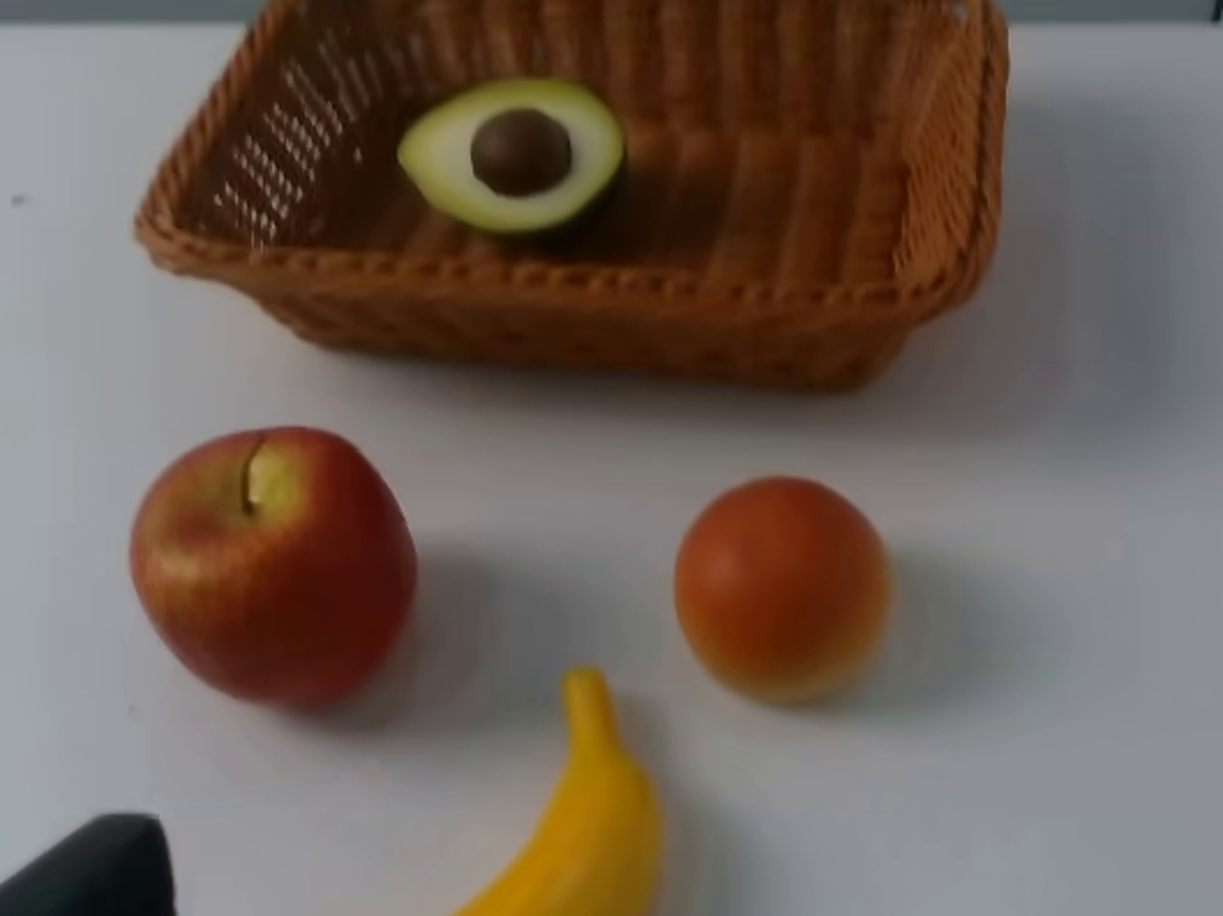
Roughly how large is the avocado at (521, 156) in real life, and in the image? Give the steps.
Real span ≈ 9.0 cm
Edges: (400, 156), (624, 156)
Span in pixels = 624 - 400 = 224 px
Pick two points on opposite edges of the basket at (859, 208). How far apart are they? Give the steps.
Real span ≈ 30.0 cm
Edges: (161, 163), (999, 184)
Span in pixels = √((999 - 161)² + (184 - 163)²) = 838 px
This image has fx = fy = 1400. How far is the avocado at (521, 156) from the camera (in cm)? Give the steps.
Depth = focal length · real span / span in pixels = 1400 · 9.0 / 224 = 56.2 cm
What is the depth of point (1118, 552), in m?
0.46
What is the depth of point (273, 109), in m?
0.57
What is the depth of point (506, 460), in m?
0.50
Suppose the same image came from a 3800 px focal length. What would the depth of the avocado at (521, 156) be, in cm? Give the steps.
Depth = focal length · real span / span in pixels = 3800 · 9.0 / 224 = 152.7 cm
